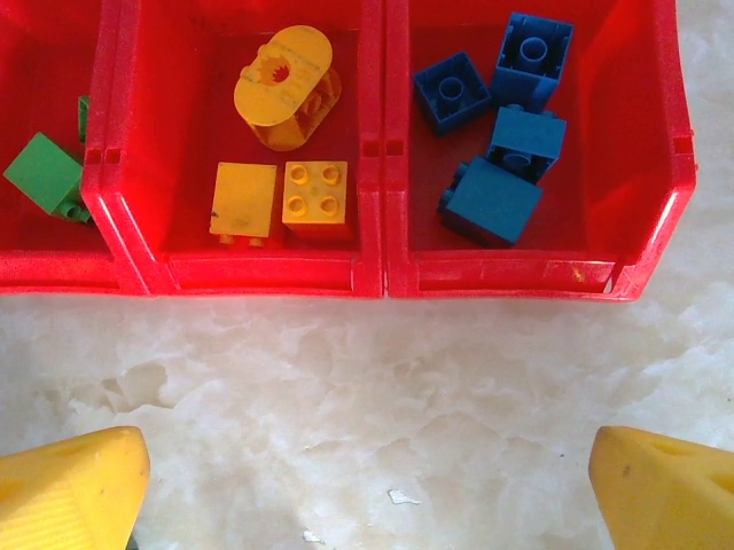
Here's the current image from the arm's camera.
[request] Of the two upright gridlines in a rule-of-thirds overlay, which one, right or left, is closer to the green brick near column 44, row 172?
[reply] left
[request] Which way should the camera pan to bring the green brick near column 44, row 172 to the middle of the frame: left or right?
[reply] left
